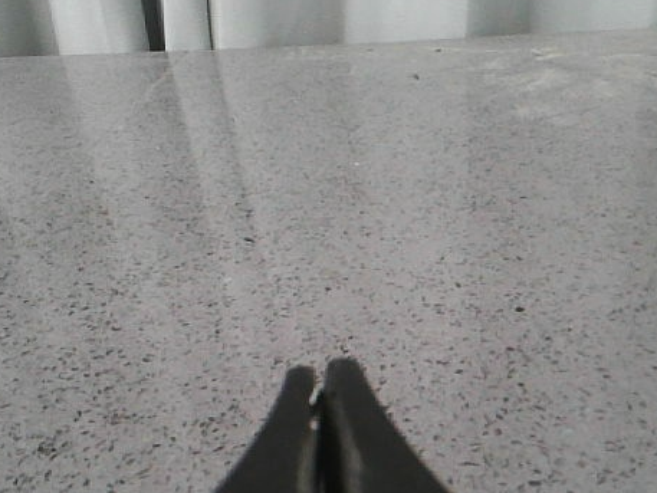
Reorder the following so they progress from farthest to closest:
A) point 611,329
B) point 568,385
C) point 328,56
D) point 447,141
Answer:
point 328,56 → point 447,141 → point 611,329 → point 568,385

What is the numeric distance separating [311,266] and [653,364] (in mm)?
135

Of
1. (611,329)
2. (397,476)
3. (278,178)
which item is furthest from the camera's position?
(278,178)

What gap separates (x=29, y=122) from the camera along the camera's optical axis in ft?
1.62

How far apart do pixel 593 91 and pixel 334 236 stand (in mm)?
253

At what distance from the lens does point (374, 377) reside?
9.39 inches

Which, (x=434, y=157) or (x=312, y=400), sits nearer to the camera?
(x=312, y=400)

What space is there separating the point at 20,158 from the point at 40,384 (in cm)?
23.3

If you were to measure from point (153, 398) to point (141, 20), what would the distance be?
50.0 centimetres

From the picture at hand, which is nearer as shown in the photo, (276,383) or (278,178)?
(276,383)

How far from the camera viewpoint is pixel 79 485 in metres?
0.21

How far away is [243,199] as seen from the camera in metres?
0.36

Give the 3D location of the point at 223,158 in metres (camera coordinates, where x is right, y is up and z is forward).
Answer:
(-0.062, 0.052, 0.415)

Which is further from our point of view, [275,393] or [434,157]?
[434,157]

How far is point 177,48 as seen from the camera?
643 millimetres

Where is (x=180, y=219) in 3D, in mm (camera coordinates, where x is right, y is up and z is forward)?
(-73, 14, 349)

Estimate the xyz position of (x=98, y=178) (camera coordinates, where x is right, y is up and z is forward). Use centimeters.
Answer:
(-13.1, 3.8, 40.1)

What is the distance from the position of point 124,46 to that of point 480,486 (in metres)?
0.56

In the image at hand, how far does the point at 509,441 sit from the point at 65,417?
139mm

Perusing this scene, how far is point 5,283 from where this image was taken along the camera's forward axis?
0.31 metres

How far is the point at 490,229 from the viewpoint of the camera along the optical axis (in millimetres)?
321

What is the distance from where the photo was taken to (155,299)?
287 millimetres

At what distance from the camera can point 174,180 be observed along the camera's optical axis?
0.39 metres
